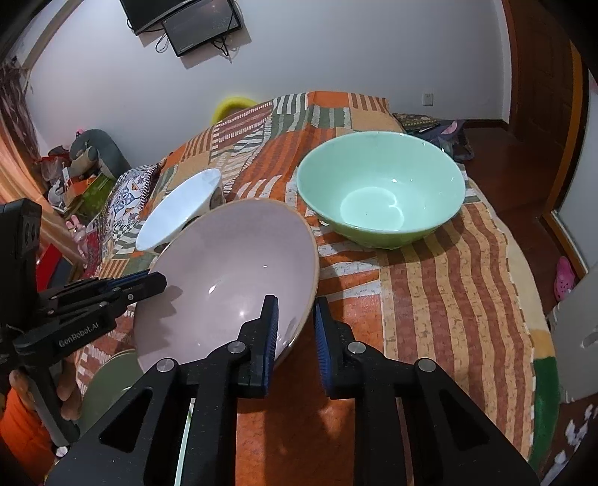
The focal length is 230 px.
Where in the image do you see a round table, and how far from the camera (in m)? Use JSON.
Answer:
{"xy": [467, 299], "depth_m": 0.129}

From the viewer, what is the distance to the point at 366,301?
15.1cm

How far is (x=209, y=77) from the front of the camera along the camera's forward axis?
1008 millimetres

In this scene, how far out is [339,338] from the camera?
0.08 meters

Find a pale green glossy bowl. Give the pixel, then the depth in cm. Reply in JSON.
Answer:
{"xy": [381, 194], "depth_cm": 22.1}

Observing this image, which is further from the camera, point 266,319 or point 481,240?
point 481,240

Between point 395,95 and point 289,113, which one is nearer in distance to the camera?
point 289,113

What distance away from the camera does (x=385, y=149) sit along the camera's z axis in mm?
210

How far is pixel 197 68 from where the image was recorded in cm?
95.0

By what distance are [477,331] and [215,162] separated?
0.55 metres

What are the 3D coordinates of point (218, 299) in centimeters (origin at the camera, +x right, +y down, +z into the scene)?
(-6.5, 4.5, 19.5)

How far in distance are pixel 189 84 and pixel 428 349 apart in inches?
60.70

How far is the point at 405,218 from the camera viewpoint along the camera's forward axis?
193 mm

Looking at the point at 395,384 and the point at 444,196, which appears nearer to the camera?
the point at 395,384

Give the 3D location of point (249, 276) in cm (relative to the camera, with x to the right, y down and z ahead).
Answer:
(-3.6, 2.4, 19.1)

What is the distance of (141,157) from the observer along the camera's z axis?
131.8 centimetres

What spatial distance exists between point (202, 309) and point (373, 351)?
0.16 m

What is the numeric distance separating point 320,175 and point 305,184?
29 mm

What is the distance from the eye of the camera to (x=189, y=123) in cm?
121.6
